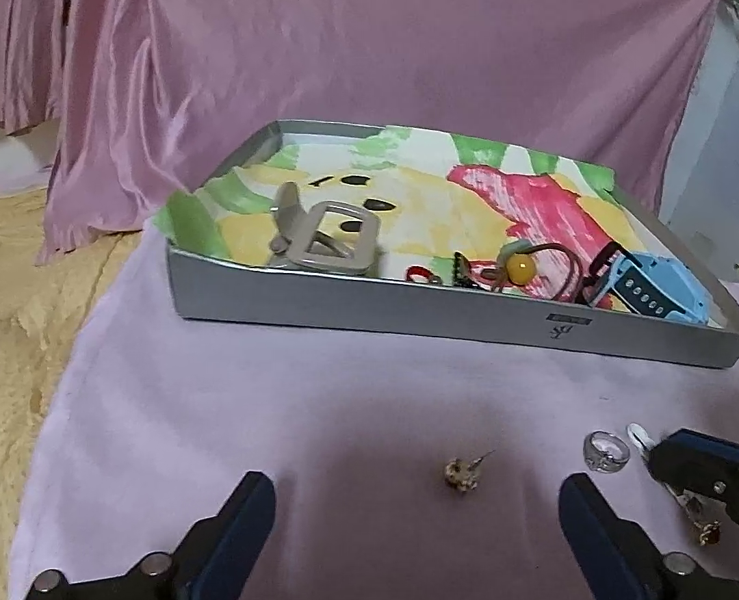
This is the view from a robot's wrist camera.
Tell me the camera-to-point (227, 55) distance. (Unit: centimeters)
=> 73.9
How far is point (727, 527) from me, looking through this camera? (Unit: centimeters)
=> 11.9
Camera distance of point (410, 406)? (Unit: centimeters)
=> 16.0
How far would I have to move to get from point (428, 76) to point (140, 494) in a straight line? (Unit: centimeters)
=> 95.4
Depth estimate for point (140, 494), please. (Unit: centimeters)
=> 11.5
